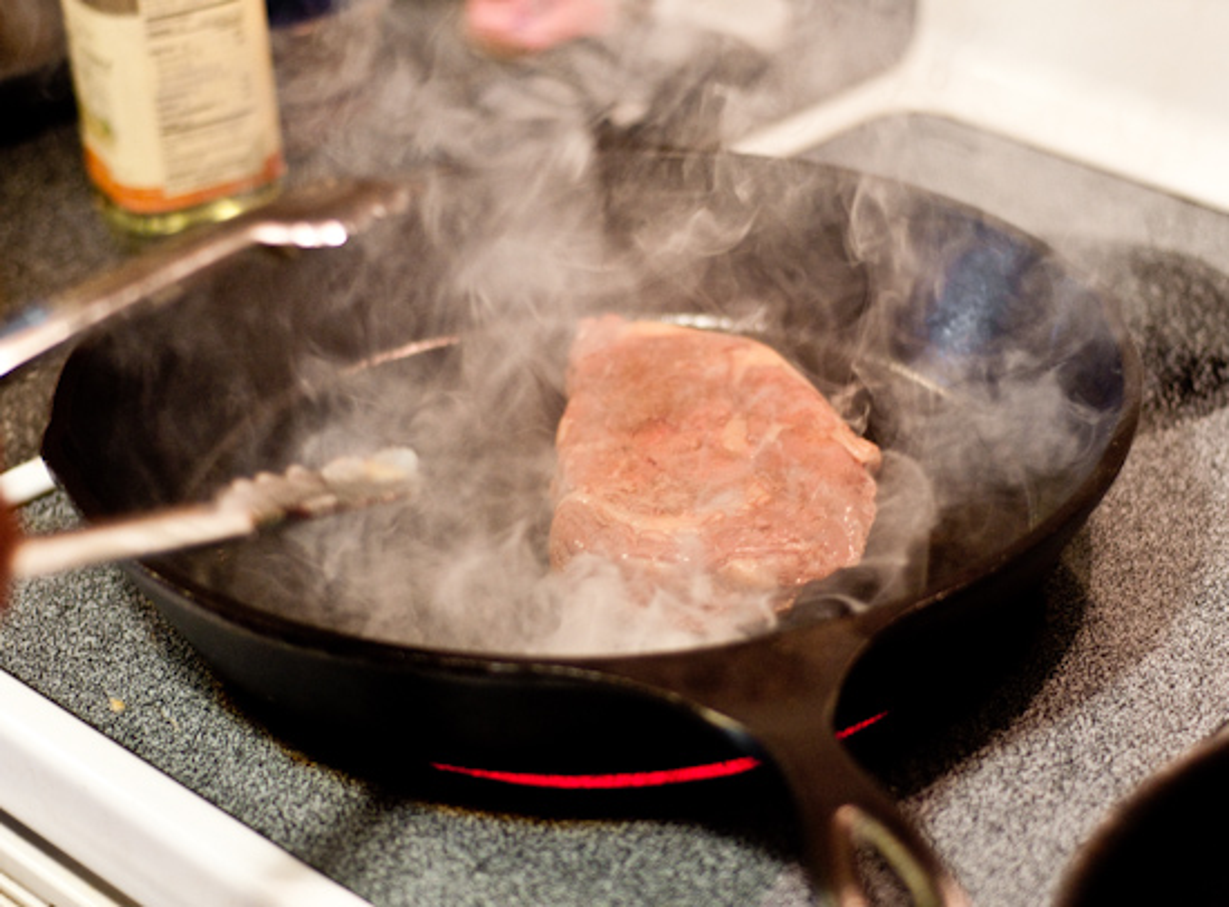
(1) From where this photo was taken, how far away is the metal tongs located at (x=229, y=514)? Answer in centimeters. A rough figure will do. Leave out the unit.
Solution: 44
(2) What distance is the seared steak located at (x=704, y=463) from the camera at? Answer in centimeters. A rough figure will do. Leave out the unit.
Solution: 50
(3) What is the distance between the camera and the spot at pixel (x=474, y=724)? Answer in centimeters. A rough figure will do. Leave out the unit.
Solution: 39
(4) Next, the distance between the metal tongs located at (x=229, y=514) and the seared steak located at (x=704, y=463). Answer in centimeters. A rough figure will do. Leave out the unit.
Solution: 13
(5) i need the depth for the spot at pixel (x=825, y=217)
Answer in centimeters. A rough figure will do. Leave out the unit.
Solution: 59
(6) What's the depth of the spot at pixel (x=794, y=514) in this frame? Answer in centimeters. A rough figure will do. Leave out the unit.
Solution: 48
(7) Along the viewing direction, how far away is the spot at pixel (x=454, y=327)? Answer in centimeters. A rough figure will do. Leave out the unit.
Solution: 59
